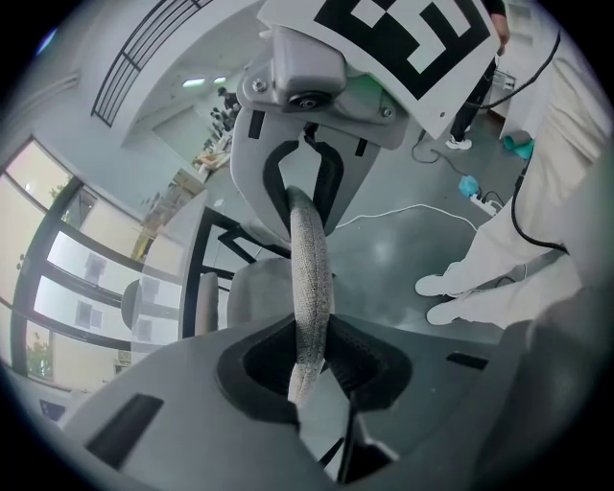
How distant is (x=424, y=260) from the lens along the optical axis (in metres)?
0.720

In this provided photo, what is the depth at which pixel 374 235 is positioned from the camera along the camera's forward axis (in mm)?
915

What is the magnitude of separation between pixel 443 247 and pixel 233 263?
1.714 meters

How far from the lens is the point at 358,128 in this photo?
0.064 meters

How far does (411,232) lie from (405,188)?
386 millimetres

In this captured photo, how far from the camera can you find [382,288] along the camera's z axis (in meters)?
0.767

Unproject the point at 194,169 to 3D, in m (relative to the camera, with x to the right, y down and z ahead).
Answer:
(-3.633, -2.296, 3.543)

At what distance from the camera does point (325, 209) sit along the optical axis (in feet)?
0.339

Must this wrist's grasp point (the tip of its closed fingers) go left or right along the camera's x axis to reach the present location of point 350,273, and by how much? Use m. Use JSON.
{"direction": "right", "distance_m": 0.248}

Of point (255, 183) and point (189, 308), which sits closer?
point (255, 183)

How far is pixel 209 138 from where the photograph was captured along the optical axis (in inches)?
174.71

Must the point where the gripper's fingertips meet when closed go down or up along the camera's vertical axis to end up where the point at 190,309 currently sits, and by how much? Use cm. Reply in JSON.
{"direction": "down", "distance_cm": 9.1}

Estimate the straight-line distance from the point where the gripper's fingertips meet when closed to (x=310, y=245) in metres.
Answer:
0.053

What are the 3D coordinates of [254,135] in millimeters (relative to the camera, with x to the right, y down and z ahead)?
(-28, -54, 61)

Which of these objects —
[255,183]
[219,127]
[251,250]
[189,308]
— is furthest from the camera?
[219,127]

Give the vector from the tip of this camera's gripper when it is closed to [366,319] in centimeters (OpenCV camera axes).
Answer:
(31.4, 38.7, 61.9)

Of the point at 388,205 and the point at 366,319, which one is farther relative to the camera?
the point at 388,205

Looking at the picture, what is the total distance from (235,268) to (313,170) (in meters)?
1.357

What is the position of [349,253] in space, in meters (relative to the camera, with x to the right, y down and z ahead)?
(0.263, 0.077, 0.936)

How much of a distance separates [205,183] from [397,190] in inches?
175.59

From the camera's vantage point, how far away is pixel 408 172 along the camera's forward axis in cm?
100.0

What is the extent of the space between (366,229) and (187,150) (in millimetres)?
5732

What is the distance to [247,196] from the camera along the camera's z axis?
8.3cm

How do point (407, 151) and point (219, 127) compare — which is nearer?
point (407, 151)

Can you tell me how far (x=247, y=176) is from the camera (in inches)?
2.94

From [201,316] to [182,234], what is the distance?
1.479ft

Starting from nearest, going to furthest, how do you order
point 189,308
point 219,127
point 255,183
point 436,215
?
point 255,183 → point 189,308 → point 436,215 → point 219,127
